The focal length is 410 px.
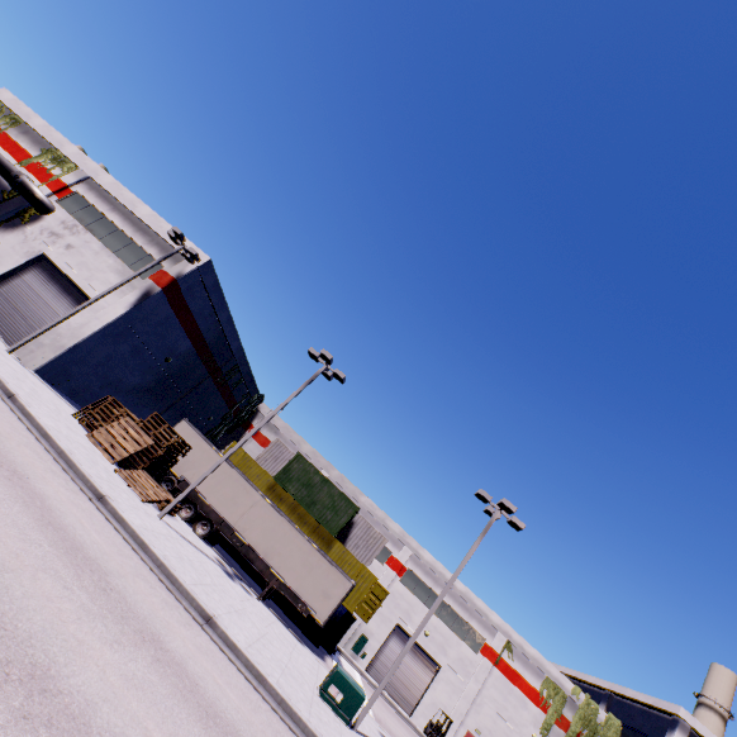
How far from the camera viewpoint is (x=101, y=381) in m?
25.3

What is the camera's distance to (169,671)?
7593 mm

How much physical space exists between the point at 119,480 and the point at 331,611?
13711mm

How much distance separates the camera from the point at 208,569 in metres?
16.3

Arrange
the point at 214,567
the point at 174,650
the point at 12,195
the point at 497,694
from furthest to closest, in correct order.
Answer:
the point at 497,694
the point at 12,195
the point at 214,567
the point at 174,650

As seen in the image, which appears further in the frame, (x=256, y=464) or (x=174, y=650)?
(x=256, y=464)

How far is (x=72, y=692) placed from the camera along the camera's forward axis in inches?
204

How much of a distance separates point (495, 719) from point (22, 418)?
40.5m

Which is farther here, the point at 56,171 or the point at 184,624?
the point at 56,171

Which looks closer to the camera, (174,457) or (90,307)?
(174,457)

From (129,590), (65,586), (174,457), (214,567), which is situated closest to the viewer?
(65,586)

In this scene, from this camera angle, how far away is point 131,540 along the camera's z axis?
12045 millimetres

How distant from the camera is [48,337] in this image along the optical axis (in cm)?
2224

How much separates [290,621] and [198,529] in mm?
9511

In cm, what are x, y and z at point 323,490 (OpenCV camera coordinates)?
(-331, 917, 3028)

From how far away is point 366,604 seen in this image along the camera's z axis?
27266mm

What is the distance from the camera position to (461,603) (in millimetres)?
37034

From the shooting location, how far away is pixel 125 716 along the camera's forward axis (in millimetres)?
5614

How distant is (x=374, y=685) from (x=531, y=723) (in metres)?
14.1

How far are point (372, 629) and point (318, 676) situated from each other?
2174cm

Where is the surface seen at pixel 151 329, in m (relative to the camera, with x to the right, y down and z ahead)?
(-13.45, -2.36, 25.72)

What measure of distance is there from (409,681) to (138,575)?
3348 cm

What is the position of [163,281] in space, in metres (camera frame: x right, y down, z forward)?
(-11.98, -5.06, 24.33)
